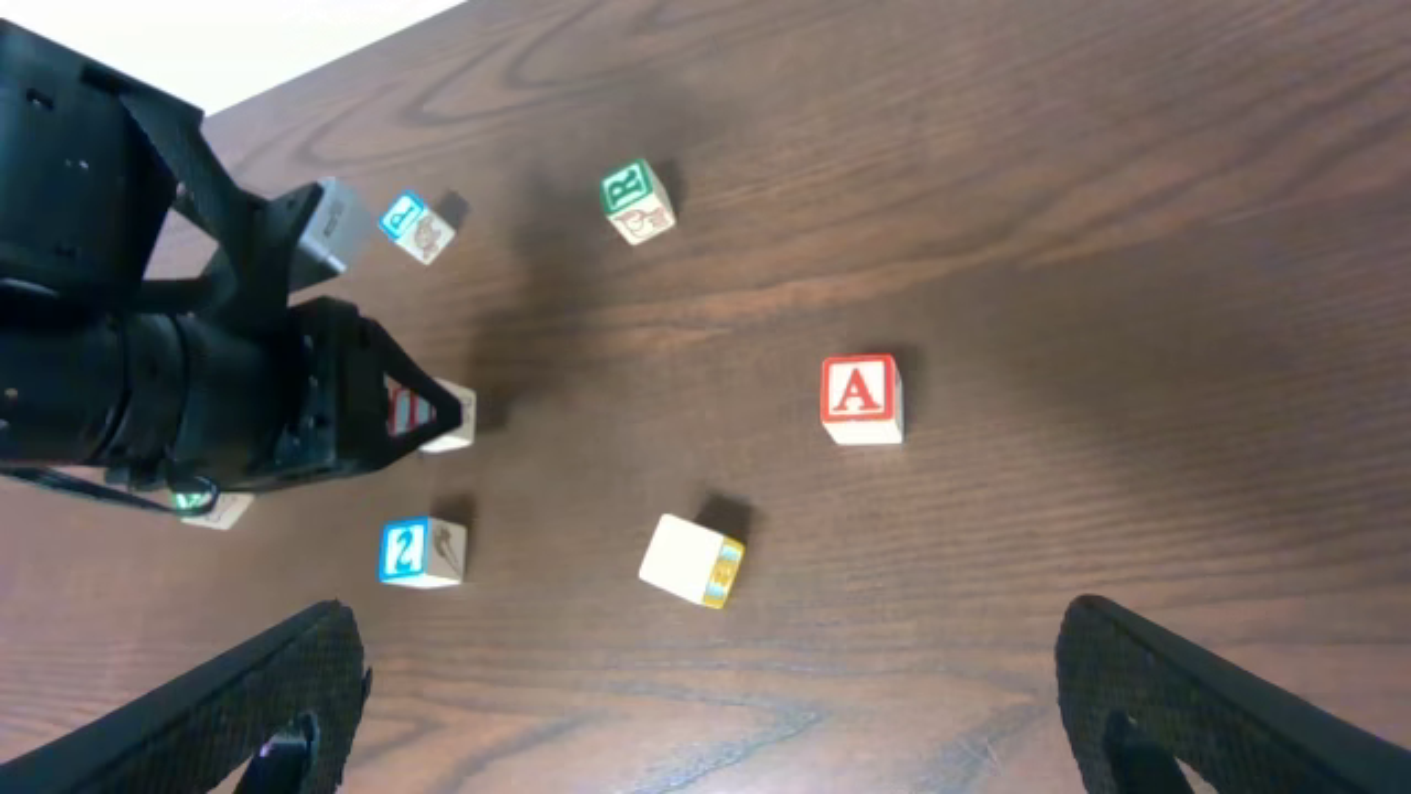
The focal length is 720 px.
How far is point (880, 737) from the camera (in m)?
0.28
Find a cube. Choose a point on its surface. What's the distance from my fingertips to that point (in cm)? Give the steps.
Where the fingertips would meet: pixel (697, 656), depth ≈ 9.5 cm
Cube: pixel (860, 400), depth ≈ 29.7 cm
Forward = object depth - fingertip depth = 29.7 - 9.5 = 20.2 cm
Right of the fingertips ≈ 6.8 cm
Down from the fingertips ≈ -3.2 cm
Total distance = √(forward² + right² + down²) = √(20.2² + 6.8² + (-3.2)²) = 21.6 cm
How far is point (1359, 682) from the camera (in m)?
0.23
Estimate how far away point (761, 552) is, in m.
0.32
